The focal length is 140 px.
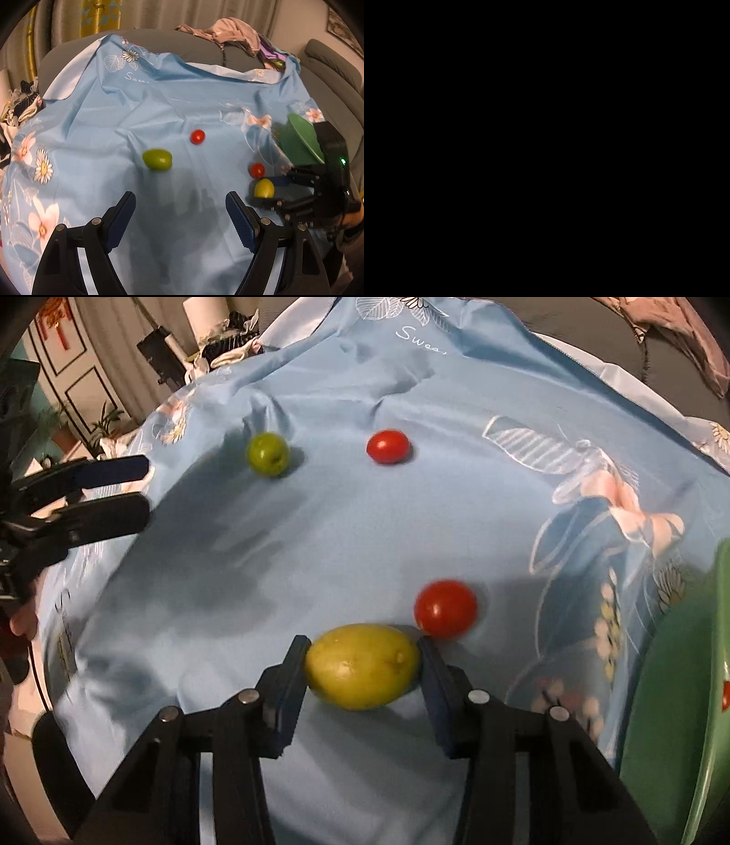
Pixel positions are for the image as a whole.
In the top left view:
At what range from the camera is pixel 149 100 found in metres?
0.27

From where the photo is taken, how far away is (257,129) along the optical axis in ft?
0.90

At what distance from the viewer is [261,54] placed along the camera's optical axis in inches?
19.18

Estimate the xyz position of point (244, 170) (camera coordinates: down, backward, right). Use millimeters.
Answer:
(27, -233, 113)

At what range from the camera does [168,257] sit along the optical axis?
0.13 m

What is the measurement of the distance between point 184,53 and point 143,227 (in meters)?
0.54

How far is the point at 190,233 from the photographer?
0.15 meters

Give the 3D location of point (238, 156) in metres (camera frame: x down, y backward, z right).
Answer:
(0.001, -0.253, 0.109)

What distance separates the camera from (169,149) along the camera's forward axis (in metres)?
0.23

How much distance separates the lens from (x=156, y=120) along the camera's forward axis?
0.772 feet

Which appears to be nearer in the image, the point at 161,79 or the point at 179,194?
the point at 179,194

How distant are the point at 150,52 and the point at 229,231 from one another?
1.672 ft

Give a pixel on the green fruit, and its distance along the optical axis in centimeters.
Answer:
(157,159), 18.9 centimeters

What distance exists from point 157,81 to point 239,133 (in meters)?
0.31

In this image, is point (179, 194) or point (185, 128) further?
point (185, 128)

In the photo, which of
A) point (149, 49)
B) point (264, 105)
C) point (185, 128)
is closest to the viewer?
point (185, 128)

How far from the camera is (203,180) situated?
20.8 cm

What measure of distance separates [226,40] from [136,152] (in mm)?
601
